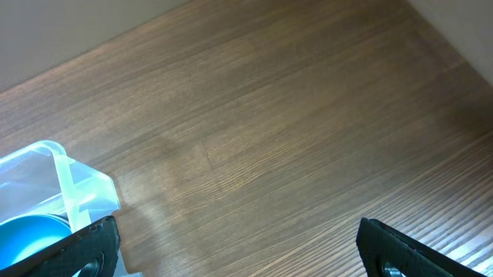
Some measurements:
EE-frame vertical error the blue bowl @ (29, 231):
19.5 cm down
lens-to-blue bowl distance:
34.9 cm
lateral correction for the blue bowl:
30.4 cm left
